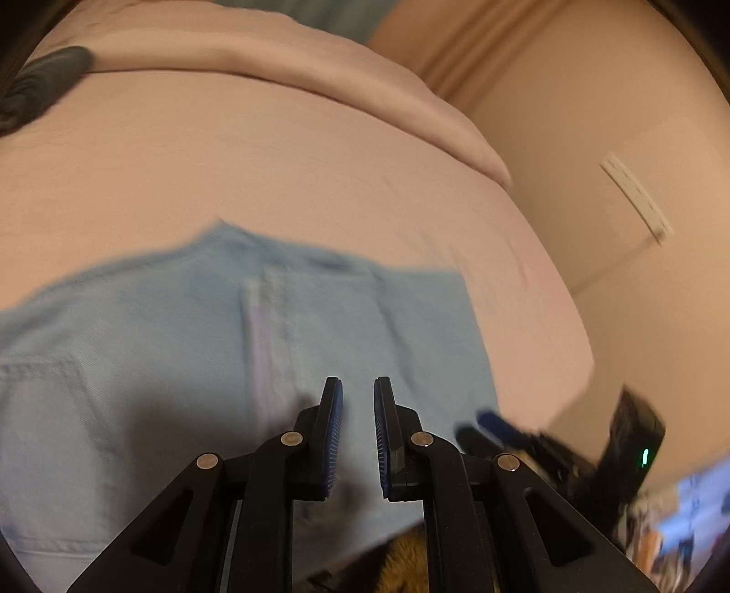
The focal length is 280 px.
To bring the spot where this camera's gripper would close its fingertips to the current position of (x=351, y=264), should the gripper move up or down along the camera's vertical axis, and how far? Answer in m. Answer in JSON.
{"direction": "up", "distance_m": 0.069}

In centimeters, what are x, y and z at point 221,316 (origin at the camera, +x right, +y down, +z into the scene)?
(-8.1, 0.4, 14.5)

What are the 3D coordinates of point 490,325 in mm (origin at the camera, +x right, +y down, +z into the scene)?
(142, 18, 291)

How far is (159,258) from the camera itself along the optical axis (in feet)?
0.46

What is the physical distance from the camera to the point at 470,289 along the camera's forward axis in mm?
305

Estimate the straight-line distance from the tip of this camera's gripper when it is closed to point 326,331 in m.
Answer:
0.05

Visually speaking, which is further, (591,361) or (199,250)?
(591,361)

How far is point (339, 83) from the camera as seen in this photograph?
0.45 m

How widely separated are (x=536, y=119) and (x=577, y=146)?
260mm

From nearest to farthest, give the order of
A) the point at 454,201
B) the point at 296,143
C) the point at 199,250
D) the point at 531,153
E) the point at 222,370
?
the point at 222,370 → the point at 199,250 → the point at 296,143 → the point at 454,201 → the point at 531,153

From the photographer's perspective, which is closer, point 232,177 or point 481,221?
point 232,177

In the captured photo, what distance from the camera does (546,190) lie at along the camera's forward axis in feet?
3.14

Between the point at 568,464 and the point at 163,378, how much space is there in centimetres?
25.0

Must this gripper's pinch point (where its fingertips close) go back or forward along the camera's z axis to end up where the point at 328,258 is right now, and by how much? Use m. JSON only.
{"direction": "forward", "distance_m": 0.071}

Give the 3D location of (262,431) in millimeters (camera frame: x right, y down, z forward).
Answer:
(-51, 62, 125)

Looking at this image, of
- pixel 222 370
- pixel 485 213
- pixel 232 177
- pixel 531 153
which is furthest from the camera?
pixel 531 153

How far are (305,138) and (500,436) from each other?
1.260 ft

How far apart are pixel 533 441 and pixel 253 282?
0.22m

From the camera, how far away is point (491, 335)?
0.923 ft

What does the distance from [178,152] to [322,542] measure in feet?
1.06

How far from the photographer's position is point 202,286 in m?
0.15

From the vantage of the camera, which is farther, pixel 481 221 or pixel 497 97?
pixel 497 97

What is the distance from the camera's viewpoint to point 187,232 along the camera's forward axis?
6.39 inches

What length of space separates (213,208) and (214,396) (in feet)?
0.47

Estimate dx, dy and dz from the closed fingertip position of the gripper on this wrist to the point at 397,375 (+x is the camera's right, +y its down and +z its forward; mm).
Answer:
(23, 10, 54)

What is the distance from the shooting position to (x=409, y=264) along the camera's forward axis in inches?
10.57

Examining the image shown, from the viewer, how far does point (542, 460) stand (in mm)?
139
